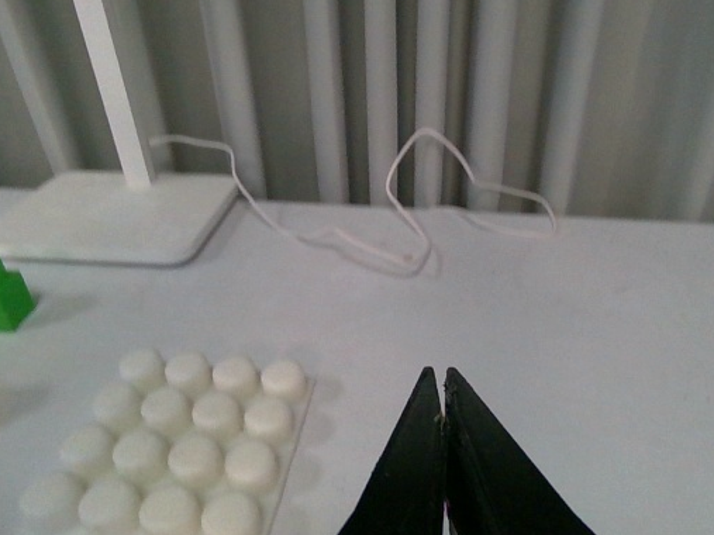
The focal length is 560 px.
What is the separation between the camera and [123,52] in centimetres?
54.2

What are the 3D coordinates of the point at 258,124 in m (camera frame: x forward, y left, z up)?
(0.615, 0.107, 0.157)

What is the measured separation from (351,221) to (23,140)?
0.43 metres

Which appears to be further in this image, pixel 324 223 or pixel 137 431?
pixel 324 223

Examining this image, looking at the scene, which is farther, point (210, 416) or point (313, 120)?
point (313, 120)

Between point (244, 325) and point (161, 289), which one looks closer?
point (244, 325)

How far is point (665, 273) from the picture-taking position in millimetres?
471

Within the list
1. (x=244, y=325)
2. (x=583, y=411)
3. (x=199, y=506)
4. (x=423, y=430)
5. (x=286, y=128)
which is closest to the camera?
(x=423, y=430)

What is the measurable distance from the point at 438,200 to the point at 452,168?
0.04 meters

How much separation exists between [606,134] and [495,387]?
0.32 m

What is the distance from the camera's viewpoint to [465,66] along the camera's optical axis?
1.750 feet

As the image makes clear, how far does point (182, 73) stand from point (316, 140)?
0.17m

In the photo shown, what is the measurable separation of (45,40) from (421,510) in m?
0.71

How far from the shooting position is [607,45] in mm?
496

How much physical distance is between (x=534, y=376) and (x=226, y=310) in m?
0.24

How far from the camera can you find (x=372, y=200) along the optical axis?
60.9 cm

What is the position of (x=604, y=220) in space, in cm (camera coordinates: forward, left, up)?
(55.5, -25.1, 4.8)

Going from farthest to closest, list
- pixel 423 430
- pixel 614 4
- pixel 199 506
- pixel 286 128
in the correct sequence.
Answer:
pixel 286 128 → pixel 614 4 → pixel 199 506 → pixel 423 430

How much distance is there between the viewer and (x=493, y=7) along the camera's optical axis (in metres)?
0.48

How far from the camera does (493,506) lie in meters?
0.07

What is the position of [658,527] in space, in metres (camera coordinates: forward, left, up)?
(0.279, -0.153, -0.132)

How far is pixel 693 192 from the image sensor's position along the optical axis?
54.6cm

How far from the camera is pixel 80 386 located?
0.39 metres
